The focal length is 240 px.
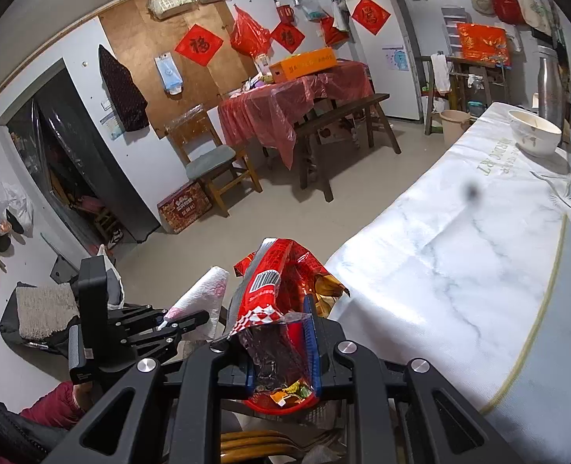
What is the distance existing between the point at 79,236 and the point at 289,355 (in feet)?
8.38

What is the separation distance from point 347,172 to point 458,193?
5.190 feet

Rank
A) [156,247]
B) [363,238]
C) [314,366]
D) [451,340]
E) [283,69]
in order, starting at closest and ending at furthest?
[314,366], [451,340], [363,238], [283,69], [156,247]

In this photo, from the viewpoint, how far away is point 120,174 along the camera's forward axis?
5.398 feet

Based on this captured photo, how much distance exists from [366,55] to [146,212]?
2.71 metres

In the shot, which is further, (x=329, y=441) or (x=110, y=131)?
(x=110, y=131)

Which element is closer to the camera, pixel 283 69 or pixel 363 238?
pixel 363 238

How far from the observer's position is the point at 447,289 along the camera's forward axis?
163 millimetres

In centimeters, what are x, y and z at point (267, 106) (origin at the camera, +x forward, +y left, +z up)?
(129.0, 10.4, 74.4)

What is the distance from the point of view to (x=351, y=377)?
65mm

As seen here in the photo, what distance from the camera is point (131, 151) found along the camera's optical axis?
1586 mm

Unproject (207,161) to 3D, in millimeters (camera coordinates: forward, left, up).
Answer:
(1634, 564, 512)

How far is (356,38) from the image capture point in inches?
78.54

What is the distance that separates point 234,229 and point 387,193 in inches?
42.00

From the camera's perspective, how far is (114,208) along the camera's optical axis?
72.14 inches

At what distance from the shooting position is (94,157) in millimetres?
1471

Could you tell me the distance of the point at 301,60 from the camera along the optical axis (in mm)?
1223

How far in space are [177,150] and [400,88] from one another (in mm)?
2214

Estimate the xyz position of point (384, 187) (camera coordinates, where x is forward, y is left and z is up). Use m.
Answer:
(1.455, -0.640, 0.289)

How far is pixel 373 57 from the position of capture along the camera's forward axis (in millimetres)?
1897

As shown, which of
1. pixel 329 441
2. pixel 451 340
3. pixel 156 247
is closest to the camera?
pixel 451 340

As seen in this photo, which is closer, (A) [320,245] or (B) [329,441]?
(B) [329,441]

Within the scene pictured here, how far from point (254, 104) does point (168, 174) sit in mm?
982
